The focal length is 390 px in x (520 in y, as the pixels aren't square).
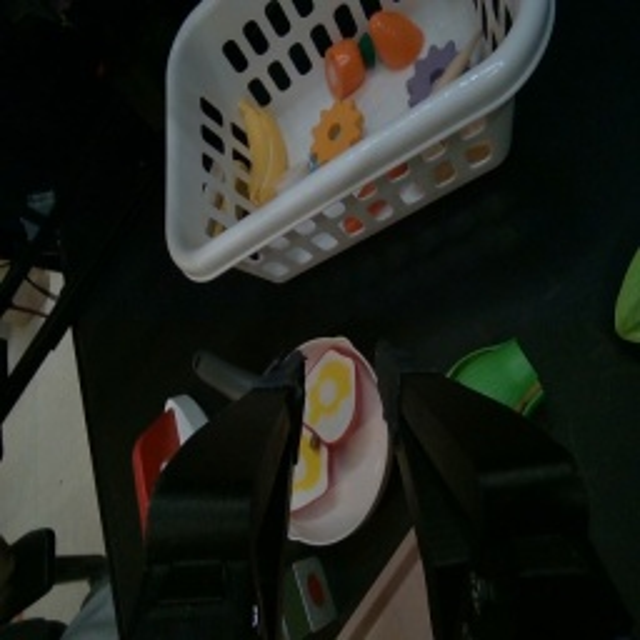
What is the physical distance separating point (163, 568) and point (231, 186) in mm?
368

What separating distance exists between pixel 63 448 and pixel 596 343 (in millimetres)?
2137

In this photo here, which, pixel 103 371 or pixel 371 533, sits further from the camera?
pixel 103 371

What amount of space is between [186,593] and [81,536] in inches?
74.99

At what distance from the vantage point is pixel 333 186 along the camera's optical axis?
272 mm

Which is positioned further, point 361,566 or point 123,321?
point 123,321

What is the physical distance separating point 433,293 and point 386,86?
180 millimetres

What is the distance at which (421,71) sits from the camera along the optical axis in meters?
0.368

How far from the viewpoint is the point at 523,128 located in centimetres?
30.9

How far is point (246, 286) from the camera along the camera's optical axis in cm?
44.0

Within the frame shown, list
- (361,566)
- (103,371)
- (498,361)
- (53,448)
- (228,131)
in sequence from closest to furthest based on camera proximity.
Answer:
1. (498,361)
2. (361,566)
3. (228,131)
4. (103,371)
5. (53,448)

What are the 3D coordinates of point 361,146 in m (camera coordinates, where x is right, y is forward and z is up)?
(0.028, 0.262, 0.088)

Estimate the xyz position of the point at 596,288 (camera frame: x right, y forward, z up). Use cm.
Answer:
(18.3, 25.6, 1.6)

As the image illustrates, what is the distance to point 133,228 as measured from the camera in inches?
24.11

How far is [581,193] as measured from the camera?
27.5cm

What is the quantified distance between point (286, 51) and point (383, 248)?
8.12 inches

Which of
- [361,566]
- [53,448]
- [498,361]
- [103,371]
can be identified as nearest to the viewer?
[498,361]

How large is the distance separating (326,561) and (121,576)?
27.2 centimetres

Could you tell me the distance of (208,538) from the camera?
70 mm

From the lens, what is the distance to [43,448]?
1.919 meters

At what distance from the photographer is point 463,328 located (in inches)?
11.75

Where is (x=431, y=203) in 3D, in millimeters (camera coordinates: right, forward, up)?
(96, 338, 76)

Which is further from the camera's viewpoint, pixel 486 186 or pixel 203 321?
pixel 203 321
